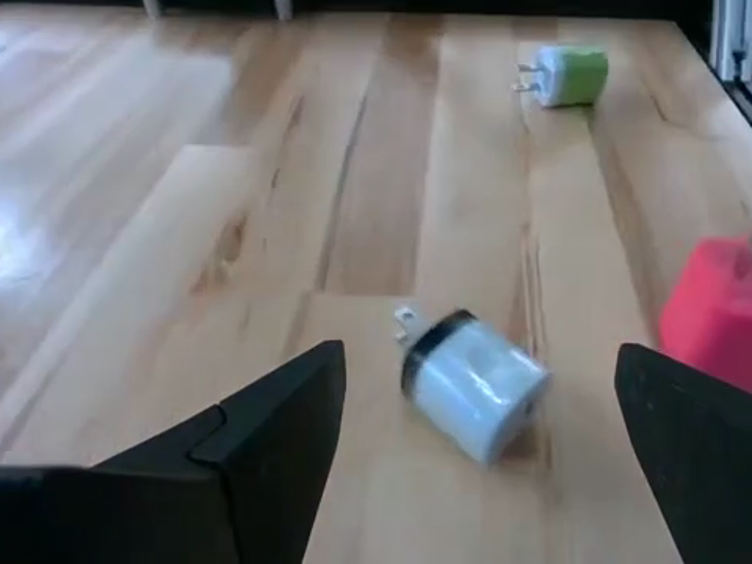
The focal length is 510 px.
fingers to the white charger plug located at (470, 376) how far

Roughly 3.0 centimeters.

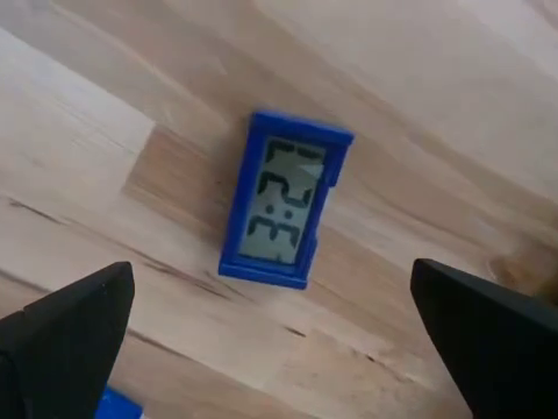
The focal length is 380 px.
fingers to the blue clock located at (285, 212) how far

Roughly 4.3 centimeters.

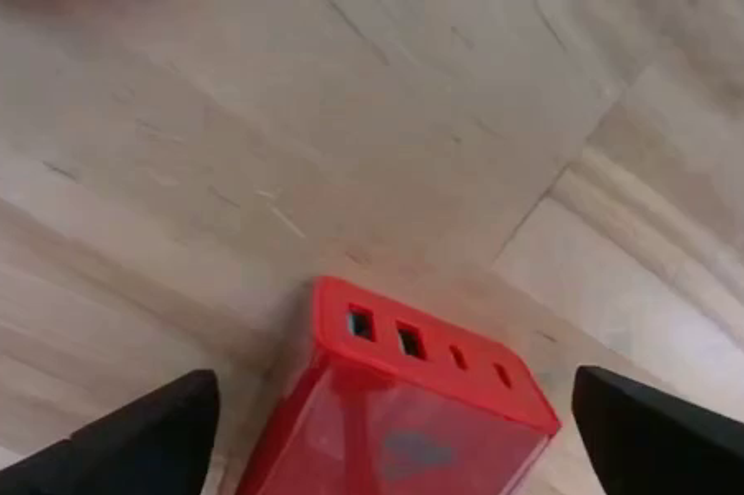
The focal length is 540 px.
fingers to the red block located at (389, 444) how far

Roughly 2.4 centimeters.

